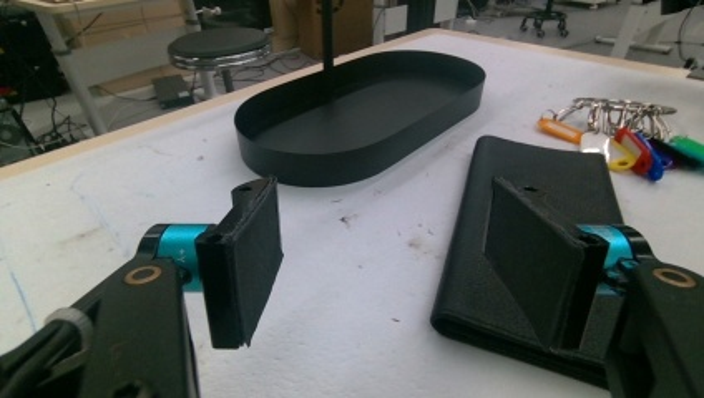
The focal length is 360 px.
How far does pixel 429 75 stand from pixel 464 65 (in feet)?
0.158

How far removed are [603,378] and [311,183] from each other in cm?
20.9

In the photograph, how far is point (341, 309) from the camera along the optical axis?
19.4cm

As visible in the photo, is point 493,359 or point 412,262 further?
point 412,262

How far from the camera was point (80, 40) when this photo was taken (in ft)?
6.203

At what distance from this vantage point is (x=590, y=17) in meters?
3.229

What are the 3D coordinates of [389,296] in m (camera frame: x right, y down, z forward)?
(0.021, 0.054, 0.201)

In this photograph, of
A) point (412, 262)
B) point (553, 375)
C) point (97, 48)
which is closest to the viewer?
point (553, 375)

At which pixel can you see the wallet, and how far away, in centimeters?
(538, 174), 26.9 centimeters

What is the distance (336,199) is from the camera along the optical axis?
271 millimetres

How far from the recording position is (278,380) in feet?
0.540

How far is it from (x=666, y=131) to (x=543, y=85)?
6.36 inches

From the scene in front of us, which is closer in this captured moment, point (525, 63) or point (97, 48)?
point (525, 63)

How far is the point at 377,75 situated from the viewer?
46.7 centimetres

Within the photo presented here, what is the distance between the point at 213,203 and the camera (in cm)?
27.0

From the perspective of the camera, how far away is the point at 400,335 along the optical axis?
181 millimetres

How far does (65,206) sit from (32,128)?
2007mm

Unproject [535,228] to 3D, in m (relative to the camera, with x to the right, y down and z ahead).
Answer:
(0.043, 0.007, 0.083)
